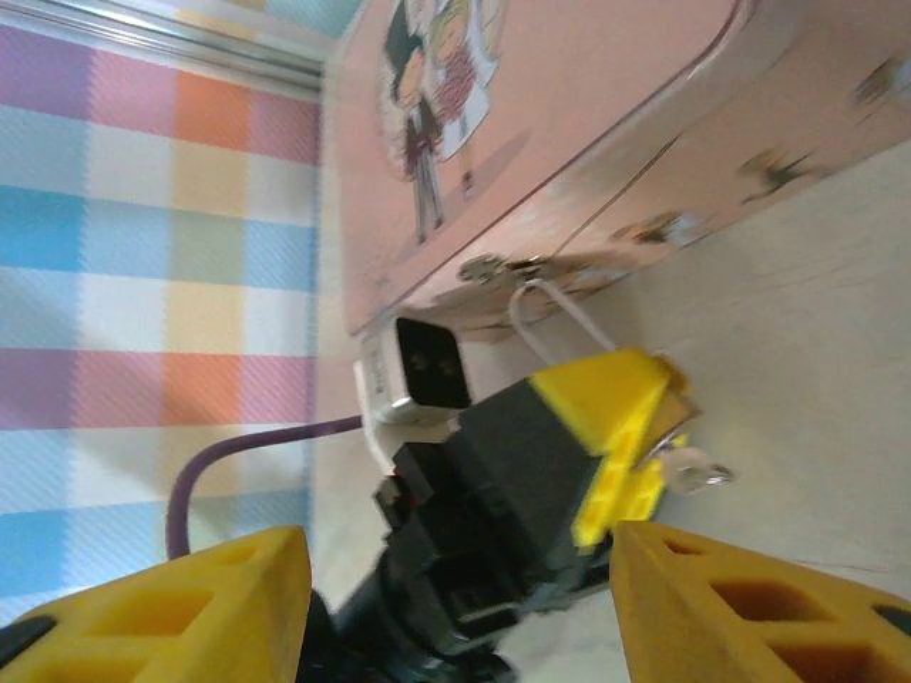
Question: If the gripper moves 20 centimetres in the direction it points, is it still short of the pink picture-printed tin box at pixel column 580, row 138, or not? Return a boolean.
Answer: false

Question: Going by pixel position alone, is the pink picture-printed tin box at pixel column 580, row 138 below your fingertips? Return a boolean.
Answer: false

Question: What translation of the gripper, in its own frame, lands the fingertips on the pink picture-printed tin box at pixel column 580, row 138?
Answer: right by 3.3 centimetres, up by 5.6 centimetres and forward by 8.8 centimetres

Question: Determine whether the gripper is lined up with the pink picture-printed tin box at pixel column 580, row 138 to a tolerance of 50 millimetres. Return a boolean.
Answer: false

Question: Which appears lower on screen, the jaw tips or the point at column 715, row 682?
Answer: the point at column 715, row 682

